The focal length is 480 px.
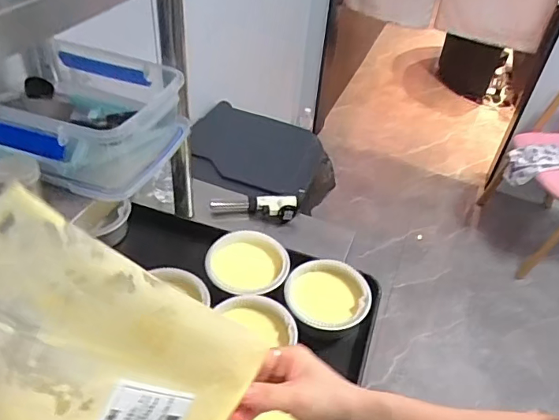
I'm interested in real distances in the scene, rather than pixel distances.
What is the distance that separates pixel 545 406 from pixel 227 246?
1.26 metres

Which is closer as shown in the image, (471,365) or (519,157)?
(471,365)

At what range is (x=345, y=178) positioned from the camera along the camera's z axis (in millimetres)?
2174

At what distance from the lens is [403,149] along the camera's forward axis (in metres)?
2.35

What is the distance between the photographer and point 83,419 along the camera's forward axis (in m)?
0.25

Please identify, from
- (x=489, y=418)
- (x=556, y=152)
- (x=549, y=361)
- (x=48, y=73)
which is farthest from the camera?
(x=556, y=152)

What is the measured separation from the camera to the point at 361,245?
189.8cm

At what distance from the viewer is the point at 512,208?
7.174 feet

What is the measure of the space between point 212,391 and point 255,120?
114.5 cm

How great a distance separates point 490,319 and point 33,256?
1.79 meters

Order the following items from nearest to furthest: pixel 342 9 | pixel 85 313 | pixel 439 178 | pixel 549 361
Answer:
pixel 85 313, pixel 549 361, pixel 342 9, pixel 439 178

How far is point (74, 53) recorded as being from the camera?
703mm

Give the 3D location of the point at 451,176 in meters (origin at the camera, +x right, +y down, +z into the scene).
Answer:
(0.839, -0.163, 2.299)

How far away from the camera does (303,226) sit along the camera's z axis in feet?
3.07

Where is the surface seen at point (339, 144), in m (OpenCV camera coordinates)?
(0.290, -0.318, 2.301)

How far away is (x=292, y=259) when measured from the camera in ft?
2.68

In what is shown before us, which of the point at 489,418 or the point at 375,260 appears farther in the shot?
the point at 375,260

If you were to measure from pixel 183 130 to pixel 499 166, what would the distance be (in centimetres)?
180.4

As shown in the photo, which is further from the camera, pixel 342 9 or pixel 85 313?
pixel 342 9

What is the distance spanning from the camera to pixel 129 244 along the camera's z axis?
0.86 m

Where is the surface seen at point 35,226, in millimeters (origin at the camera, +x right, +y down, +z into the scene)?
(-90, 6, 182)

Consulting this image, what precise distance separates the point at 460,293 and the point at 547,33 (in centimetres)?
121.8

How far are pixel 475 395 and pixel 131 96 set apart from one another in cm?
135.1
